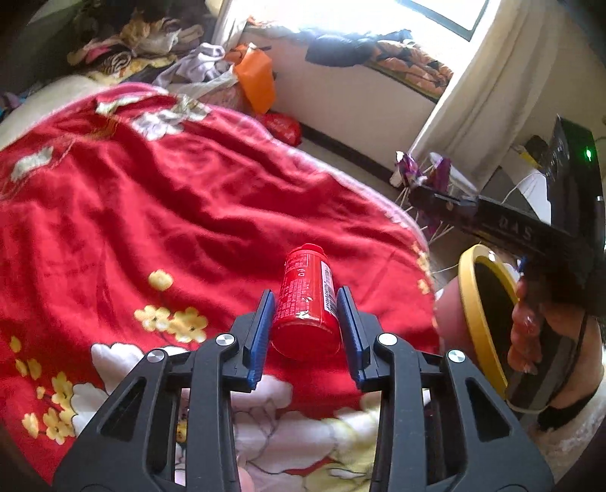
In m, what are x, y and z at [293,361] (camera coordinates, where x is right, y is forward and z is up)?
(-0.007, 0.148, -0.084)

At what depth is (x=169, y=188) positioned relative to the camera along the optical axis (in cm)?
20.4

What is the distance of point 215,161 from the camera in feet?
0.808

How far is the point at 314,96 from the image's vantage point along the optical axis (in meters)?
1.326

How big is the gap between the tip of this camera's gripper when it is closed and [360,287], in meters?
0.100

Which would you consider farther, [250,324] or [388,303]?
[388,303]

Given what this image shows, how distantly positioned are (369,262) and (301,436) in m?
0.179

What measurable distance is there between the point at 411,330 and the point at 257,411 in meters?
0.158

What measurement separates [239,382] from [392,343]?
53 mm

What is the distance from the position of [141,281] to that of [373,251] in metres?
0.230

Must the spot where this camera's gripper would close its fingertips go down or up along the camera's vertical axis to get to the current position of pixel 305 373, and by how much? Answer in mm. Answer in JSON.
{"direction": "down", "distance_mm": 57}

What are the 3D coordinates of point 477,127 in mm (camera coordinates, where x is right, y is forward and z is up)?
(967, 908, 632)

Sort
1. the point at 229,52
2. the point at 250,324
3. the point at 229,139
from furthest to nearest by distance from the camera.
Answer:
the point at 229,52
the point at 229,139
the point at 250,324

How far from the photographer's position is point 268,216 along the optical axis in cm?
22.2

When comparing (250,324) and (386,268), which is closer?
(250,324)

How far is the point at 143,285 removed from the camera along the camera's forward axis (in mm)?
141

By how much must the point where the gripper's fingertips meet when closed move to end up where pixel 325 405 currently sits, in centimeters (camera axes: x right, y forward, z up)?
(1.6, 0.0, -7.8)

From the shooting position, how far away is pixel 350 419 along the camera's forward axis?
12.7cm

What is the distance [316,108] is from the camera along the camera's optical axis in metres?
1.380

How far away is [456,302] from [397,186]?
1.077 metres

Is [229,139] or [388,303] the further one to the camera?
[229,139]

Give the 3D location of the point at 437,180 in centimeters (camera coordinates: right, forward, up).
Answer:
(10.4, 15.5, 4.7)

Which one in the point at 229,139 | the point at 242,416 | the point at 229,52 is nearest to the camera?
the point at 242,416

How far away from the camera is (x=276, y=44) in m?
1.153

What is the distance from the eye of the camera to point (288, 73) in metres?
1.268

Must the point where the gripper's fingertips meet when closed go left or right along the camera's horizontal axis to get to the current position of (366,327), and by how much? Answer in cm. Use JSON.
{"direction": "right", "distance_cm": 2.6}

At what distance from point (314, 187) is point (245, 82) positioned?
1.217 metres
